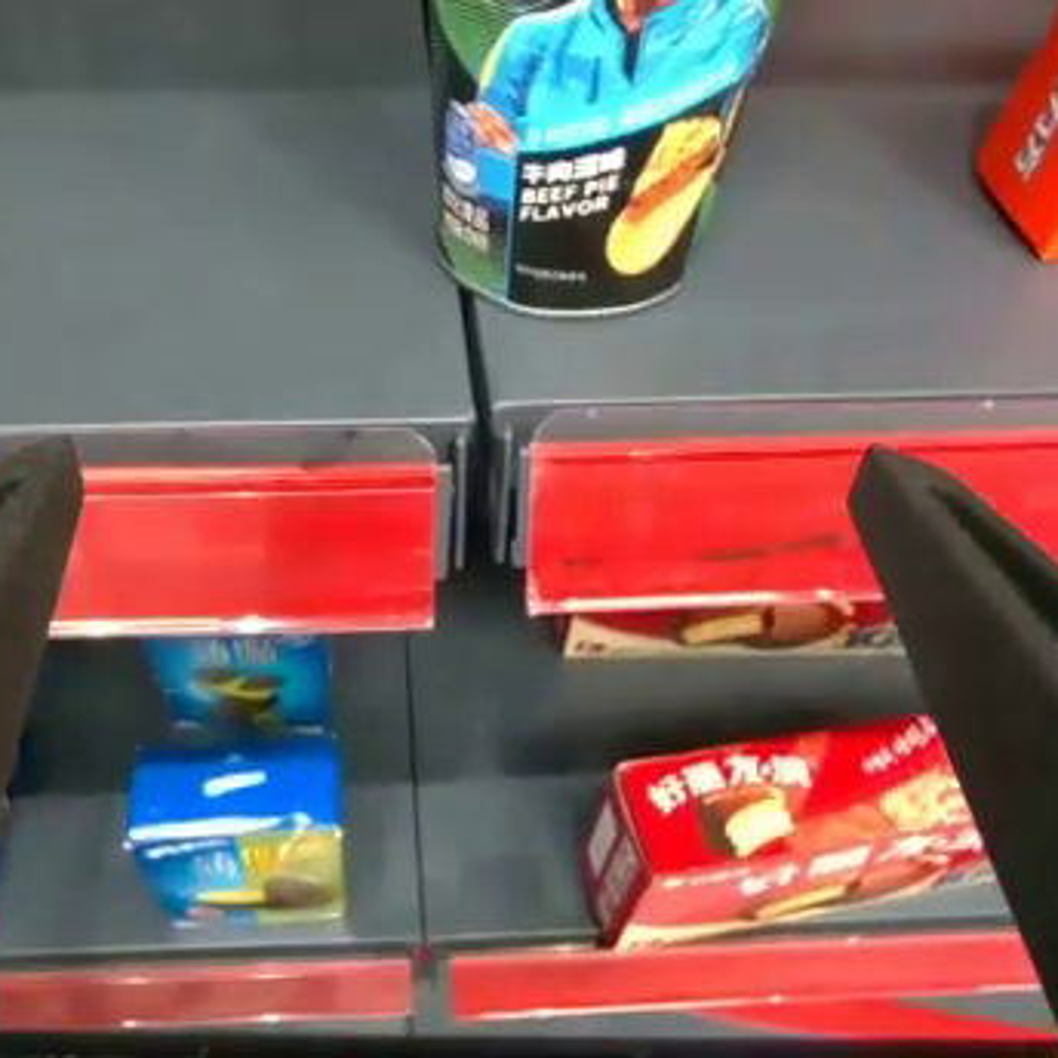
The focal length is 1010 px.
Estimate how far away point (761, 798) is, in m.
0.461
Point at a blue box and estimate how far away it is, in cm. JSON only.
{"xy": [238, 807], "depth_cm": 43.8}
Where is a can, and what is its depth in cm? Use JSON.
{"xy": [601, 44], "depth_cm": 18.5}
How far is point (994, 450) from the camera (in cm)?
21.1
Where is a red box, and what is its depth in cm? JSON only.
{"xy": [770, 828], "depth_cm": 45.3}
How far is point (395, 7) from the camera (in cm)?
32.8
